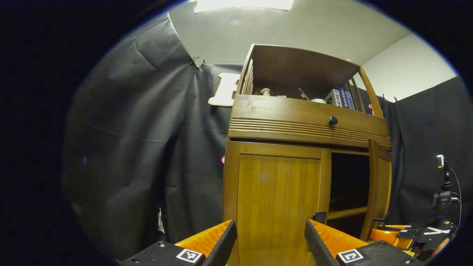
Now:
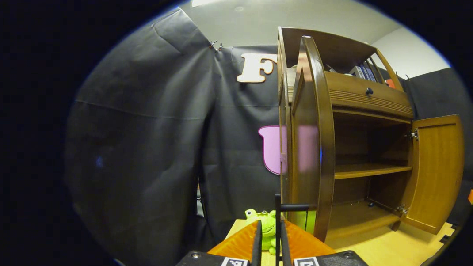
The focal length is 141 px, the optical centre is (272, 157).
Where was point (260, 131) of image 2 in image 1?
[222, 158]
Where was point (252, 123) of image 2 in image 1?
[216, 150]
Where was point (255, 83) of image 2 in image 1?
[225, 107]
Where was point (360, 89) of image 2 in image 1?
[322, 119]
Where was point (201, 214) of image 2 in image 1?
[162, 230]
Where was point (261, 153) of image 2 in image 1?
[221, 180]
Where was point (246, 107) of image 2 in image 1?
[212, 132]
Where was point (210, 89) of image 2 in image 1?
[179, 110]
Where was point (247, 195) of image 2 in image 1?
[206, 220]
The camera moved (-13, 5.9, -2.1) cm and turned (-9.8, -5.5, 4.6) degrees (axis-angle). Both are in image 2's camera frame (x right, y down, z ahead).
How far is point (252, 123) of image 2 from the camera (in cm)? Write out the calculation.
Same point in image 1: (216, 150)
Lens distortion: too large to triangulate
Depth by eye ≈ 74.6 cm
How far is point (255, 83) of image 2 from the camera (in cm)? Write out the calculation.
Same point in image 1: (225, 107)
Lens distortion: too large to triangulate
Depth by eye ≈ 73.1 cm
